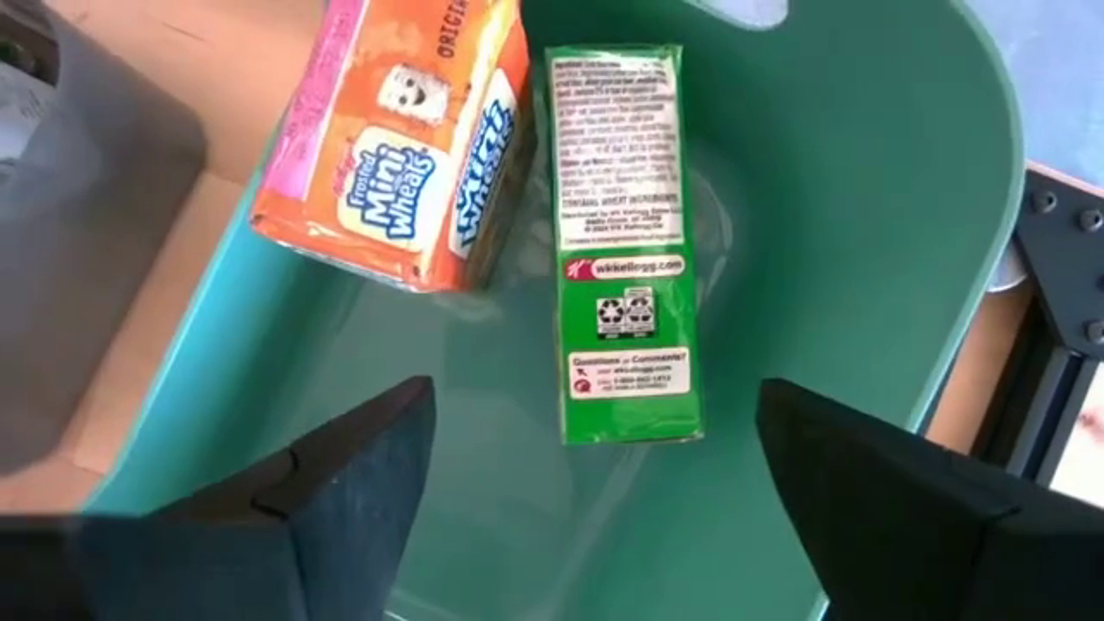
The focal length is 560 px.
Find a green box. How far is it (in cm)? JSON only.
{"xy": [625, 242], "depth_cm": 16.4}
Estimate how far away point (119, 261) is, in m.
0.22
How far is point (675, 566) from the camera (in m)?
0.19
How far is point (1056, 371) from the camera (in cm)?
23.2
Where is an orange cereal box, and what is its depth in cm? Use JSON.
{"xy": [388, 147], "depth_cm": 11.7}
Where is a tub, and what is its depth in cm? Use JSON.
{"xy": [897, 225], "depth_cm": 14.8}
